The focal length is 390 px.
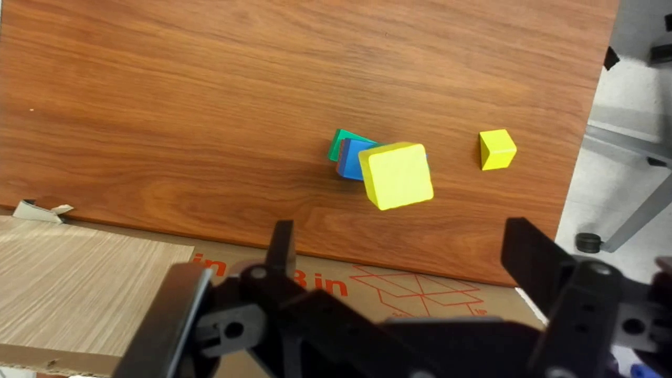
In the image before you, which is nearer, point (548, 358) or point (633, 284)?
point (548, 358)

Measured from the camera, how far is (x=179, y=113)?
1.247 feet

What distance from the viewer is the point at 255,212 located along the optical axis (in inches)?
15.93

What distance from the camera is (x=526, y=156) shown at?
42.6 cm

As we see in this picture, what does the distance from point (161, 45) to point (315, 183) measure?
7.84 inches

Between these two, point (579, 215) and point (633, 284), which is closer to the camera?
point (633, 284)

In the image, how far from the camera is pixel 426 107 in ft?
1.330

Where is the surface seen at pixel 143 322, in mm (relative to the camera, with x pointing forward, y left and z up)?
(92, 46, -32)

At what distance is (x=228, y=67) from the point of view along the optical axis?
37.8 centimetres

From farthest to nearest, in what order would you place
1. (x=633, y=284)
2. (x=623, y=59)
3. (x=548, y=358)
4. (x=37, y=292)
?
1. (x=623, y=59)
2. (x=37, y=292)
3. (x=633, y=284)
4. (x=548, y=358)

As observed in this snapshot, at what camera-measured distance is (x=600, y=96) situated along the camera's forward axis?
48.29 inches

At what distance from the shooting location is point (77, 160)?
37.8 centimetres

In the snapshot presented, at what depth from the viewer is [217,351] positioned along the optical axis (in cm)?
11.3

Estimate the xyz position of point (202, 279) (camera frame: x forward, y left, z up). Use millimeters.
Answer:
(107, 37, -25)

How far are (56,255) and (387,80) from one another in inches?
13.83

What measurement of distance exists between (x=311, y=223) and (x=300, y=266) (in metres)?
0.047

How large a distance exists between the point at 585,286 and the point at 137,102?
0.390m

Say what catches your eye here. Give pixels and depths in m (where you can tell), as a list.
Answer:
- wood-grained desk (209, 94): 0.380 m
- yellow block (402, 177): 0.198 m
- yellow wedge (498, 149): 0.394 m
- pale wood-grained panel (94, 283): 0.325 m
- green block (337, 144)
